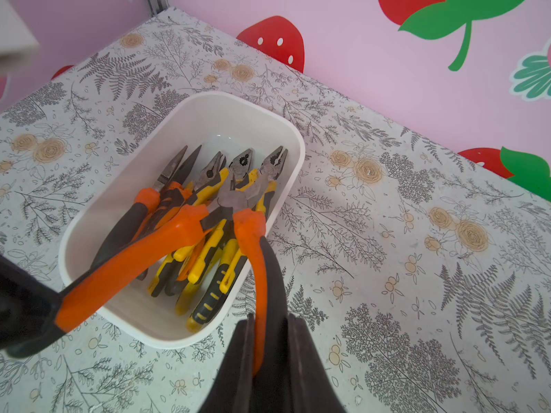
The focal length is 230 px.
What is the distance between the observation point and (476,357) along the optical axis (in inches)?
9.88

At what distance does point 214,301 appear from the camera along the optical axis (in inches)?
8.09

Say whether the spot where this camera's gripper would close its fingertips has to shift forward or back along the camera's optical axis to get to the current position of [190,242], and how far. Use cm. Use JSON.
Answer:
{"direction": "forward", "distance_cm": 5.1}

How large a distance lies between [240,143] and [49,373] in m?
0.306

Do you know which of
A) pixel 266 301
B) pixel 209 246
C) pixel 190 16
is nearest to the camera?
pixel 266 301

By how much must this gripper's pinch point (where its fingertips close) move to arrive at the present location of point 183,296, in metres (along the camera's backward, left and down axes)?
(-0.137, 0.091, 0.036)

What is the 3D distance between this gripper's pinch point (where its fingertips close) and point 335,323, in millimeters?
183

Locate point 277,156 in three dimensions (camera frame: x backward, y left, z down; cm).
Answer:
(-28.7, -0.2, -5.8)

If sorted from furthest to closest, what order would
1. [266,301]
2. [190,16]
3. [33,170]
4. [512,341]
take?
[190,16] > [33,170] > [512,341] > [266,301]

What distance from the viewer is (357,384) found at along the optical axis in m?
0.232

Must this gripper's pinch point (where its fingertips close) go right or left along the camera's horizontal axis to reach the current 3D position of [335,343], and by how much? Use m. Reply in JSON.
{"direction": "right", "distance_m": 0.064}

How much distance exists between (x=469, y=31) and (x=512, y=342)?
0.336 m

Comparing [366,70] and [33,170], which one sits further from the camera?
[366,70]

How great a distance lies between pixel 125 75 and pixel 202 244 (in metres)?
0.331

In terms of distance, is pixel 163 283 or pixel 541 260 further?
pixel 541 260

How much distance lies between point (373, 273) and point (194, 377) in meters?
0.215

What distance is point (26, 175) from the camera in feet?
0.950

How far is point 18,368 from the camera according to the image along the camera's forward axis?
21.3cm

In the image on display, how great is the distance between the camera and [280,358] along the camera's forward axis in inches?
2.79

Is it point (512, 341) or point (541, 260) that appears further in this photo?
point (541, 260)

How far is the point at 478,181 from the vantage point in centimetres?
34.4

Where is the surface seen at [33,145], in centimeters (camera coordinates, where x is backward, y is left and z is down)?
(-30.8, 33.6, -7.9)

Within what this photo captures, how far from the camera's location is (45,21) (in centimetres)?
35.2

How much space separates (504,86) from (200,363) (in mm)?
471

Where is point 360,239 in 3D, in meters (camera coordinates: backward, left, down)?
(-0.293, -0.105, 0.037)

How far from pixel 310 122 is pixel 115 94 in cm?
31.3

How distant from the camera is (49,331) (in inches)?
3.35
